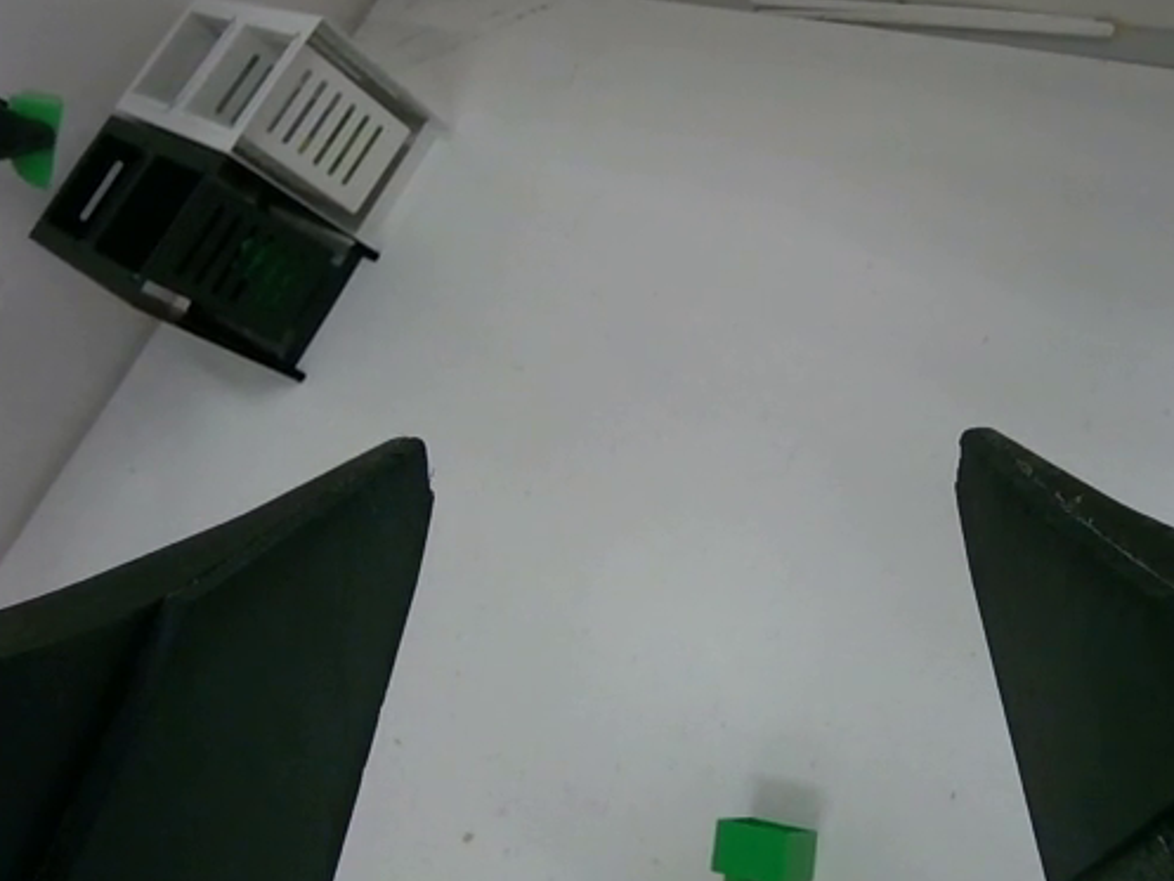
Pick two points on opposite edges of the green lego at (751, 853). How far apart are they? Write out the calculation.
Actual size: about 4.1 cm
Edges: (713, 848), (814, 863)
Apparent size = sqrt((814 - 713)^2 + (863 - 848)^2) = 102 px
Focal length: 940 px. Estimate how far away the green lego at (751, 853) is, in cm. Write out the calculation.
Depth = focal length * actual size / apparent size = 940 * 4.1 / 102 = 37.8 cm
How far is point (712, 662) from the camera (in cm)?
43.5
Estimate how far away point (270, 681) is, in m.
0.10
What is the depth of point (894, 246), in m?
0.48
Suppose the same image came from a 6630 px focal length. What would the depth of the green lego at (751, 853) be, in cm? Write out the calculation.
Depth = focal length * actual size / apparent size = 6630 * 4.1 / 102 = 266.5 cm
